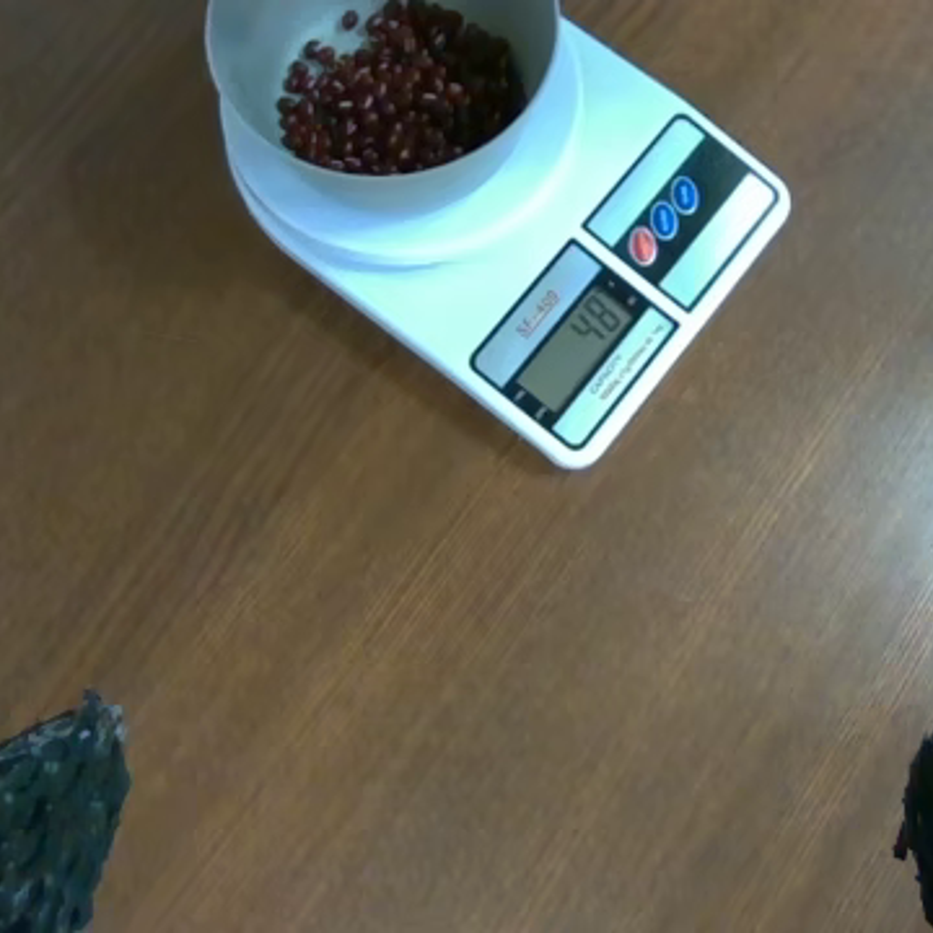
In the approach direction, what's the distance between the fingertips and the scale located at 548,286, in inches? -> 10.2 in.
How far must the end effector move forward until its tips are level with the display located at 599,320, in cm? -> Roughly 25.5 cm.
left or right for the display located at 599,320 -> right
